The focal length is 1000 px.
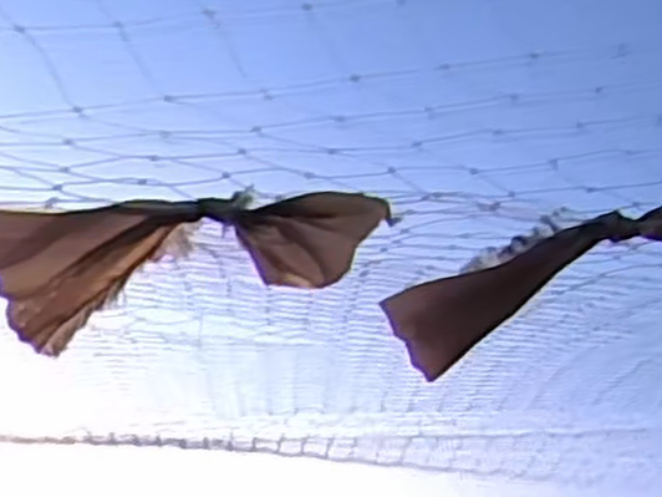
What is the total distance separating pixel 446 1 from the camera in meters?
0.234

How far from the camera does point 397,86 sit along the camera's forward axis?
0.243 meters

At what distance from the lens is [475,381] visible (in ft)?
2.154

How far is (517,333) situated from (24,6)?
1.150ft

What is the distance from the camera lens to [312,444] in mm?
840

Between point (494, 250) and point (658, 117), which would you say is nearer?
point (658, 117)

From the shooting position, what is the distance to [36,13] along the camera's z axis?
0.761 ft

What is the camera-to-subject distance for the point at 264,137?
0.248m

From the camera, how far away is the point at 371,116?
248 mm

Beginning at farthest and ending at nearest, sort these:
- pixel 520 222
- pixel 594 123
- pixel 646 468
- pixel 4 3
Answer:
1. pixel 646 468
2. pixel 520 222
3. pixel 594 123
4. pixel 4 3

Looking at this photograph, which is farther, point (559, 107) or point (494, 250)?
point (494, 250)

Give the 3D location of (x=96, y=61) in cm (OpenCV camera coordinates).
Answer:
(-5.4, -4.3, 23.5)

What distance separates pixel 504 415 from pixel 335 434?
15.7 cm

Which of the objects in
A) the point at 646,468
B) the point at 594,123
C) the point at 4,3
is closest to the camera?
the point at 4,3

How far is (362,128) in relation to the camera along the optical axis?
0.250 m

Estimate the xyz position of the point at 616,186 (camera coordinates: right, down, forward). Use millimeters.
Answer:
(81, -18, 282)

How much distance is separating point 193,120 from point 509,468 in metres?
0.651

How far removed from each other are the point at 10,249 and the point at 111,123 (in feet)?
0.168

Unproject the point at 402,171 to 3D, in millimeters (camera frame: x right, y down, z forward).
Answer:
(19, -21, 267)

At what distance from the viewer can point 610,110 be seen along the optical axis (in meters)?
0.255

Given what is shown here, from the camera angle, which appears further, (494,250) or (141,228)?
(494,250)

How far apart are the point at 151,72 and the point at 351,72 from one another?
4.7 centimetres

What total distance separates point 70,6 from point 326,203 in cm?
7.5
